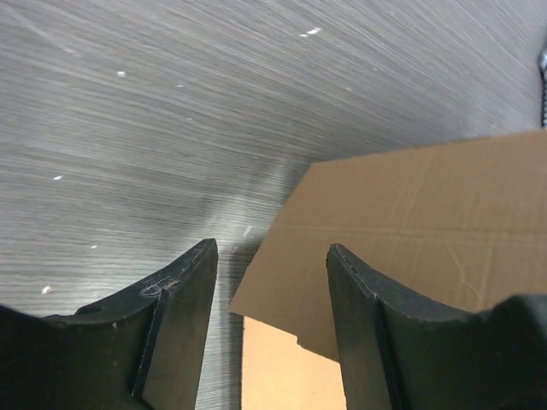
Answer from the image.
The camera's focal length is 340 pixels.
pixel x=43, y=61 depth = 18 centimetres.
closest to lens, pixel x=91, y=324 or pixel x=170, y=215 = Pixel x=91, y=324.
pixel x=108, y=211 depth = 21 centimetres.
far object pixel x=315, y=85 vs pixel x=61, y=97 = Pixel x=315, y=85.
lens-to-pixel x=139, y=80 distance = 21 centimetres.
